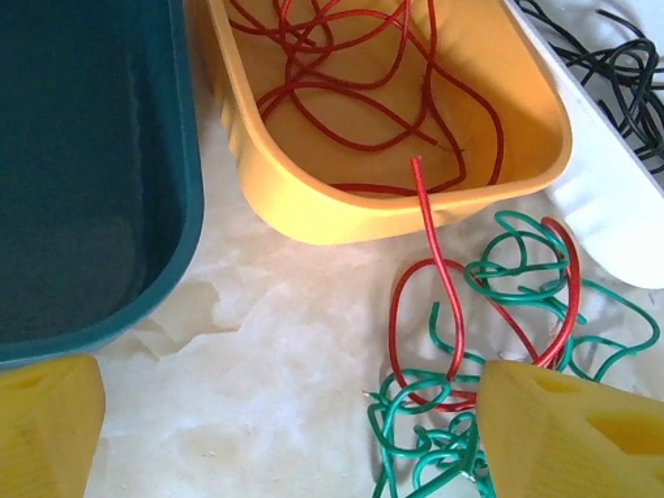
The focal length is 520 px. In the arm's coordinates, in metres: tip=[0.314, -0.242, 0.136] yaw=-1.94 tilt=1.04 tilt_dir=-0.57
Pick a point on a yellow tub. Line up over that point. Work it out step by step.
Yellow tub: pixel (290, 166)
Spot straight below the gripper: (186, 446)
Offset right in the picture ≈ 0.017 m
Offset up in the picture ≈ 0.087 m
Picture right, in the arm's axes = (cos(yaw), sin(yaw)) = (cos(-1.94), sin(-1.94)) = (-0.361, -0.933)
Picture up, in the arm's axes = (-sin(yaw), cos(yaw)) = (0.933, -0.361)
Move = offset right × picture right + offset up × picture up = 0.017 × (-0.361, -0.933) + 0.087 × (0.933, -0.361) = (0.075, -0.047) m
Target = tip + move = (0.314, -0.242) + (0.075, -0.047) = (0.389, -0.289) m
Length of the move = √(0.075² + (-0.047)²) = 0.089 m
Lined up before moving (within 0.02 m)? 0.089 ≥ 0.02, so no
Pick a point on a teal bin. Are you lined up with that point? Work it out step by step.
Teal bin: pixel (41, 180)
Spot straight below the gripper: (186, 446)
Offset right in the picture ≈ -0.075 m
Offset up in the picture ≈ 0.101 m
Picture right, in the arm's axes = (cos(yaw), sin(yaw)) = (cos(-1.94), sin(-1.94)) = (-0.361, -0.933)
Picture up, in the arm's axes = (-sin(yaw), cos(yaw)) = (0.933, -0.361)
Move = offset right × picture right + offset up × picture up = -0.075 × (-0.361, -0.933) + 0.101 × (0.933, -0.361) = (0.121, 0.034) m
Target = tip + move = (0.314, -0.242) + (0.121, 0.034) = (0.435, -0.208) m
Length of the move = √(0.121² + 0.034²) = 0.126 m
Lined up (within 0.02 m)? 0.126 ≥ 0.02, so no
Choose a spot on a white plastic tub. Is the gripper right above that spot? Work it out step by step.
White plastic tub: pixel (621, 211)
Spot straight below the gripper: (186, 446)
Offset right in the picture ≈ 0.201 m
Offset up in the picture ≈ 0.111 m
Picture right, in the arm's axes = (cos(yaw), sin(yaw)) = (cos(-1.94), sin(-1.94)) = (-0.361, -0.933)
Picture up, in the arm's axes = (-sin(yaw), cos(yaw)) = (0.933, -0.361)
Move = offset right × picture right + offset up × picture up = 0.201 × (-0.361, -0.933) + 0.111 × (0.933, -0.361) = (0.031, -0.228) m
Target = tip + move = (0.314, -0.242) + (0.031, -0.228) = (0.345, -0.470) m
Length of the move = √(0.031² + (-0.228)²) = 0.230 m
Lined up (within 0.02 m)? 0.230 ≥ 0.02, so no
